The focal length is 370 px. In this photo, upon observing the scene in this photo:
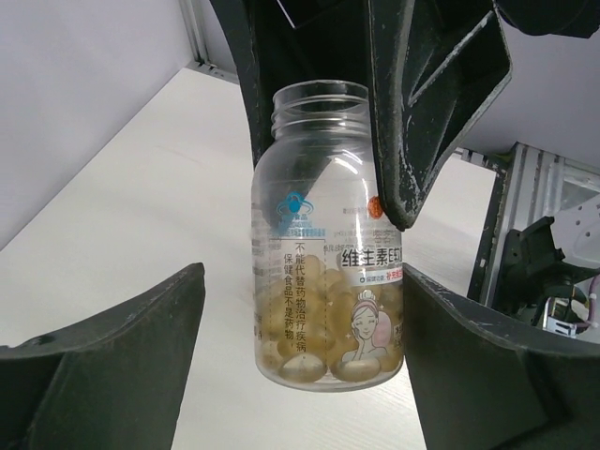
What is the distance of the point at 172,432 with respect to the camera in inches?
4.61

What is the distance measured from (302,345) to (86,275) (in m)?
0.57

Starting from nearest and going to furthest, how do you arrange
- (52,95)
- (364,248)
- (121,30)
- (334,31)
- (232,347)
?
1. (364,248)
2. (334,31)
3. (232,347)
4. (52,95)
5. (121,30)

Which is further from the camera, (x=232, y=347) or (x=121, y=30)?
(x=121, y=30)

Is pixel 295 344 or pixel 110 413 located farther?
pixel 295 344

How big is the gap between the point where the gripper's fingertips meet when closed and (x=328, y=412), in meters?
0.40

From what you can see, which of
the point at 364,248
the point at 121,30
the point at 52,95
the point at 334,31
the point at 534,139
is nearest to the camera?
the point at 364,248

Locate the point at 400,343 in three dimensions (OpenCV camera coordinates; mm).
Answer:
(30, 36, 113)

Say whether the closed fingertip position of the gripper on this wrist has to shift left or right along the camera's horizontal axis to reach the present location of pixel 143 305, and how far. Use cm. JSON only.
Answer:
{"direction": "left", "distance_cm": 4.3}

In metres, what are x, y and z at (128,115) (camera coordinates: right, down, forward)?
(-0.352, -0.227, 0.735)

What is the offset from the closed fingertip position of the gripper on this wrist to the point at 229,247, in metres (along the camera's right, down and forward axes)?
(-0.118, 0.015, 0.445)

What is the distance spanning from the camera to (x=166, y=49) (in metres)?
0.77

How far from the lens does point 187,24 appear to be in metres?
0.80

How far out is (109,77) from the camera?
65.9 cm

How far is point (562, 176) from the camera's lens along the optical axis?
2.232 ft

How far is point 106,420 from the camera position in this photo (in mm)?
79

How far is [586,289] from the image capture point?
22.14 inches

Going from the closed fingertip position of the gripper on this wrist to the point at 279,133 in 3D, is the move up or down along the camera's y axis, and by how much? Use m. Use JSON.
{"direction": "up", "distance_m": 0.049}

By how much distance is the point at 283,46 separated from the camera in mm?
153

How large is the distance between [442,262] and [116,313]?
0.56 m

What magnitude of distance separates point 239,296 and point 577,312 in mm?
506

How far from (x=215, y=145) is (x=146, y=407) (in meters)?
0.66

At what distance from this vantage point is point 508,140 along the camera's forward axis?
72.4 centimetres

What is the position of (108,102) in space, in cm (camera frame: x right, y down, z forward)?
(-36.3, -23.3, 67.6)

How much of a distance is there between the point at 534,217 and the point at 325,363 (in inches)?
26.23

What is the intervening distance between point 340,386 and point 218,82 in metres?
0.81

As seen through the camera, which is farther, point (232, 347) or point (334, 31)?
point (232, 347)
